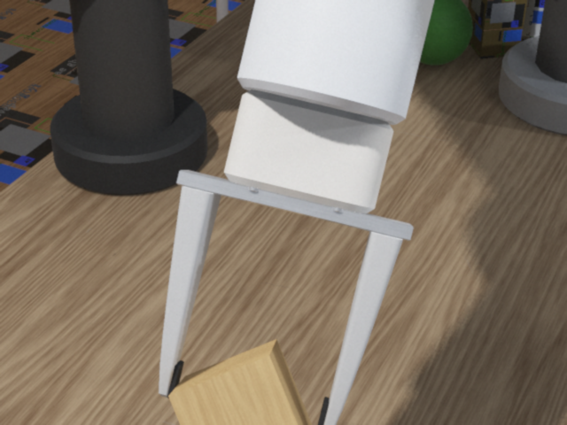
Q1. What's the difference between how far the spot at pixel (66,28) is and how far the spot at pixel (208,81) is from the camera in mm? Reply in plain English.
A1. About 1855 mm.

Q2. Let me know the depth of the spot at pixel (436,355). (Unit: mm) Reply in plain English.
A2. About 680 mm from the camera.

Q3. How far away does the spot at pixel (517,1) sit from the point where this was shot in mm? Reply in plain English.
A3. It's 985 mm away.

Q4. depth of the spot at pixel (431,24)
(Unit: mm) Reply in plain English.
A4. Maybe 957 mm.

Q5. Find the depth of the spot at pixel (186,74). (Unit: mm) Reply in plain English.
A5. The depth is 982 mm.

Q6. the depth at the spot at pixel (353,215) in mm? Reply in plain English.
A6. 424 mm from the camera.

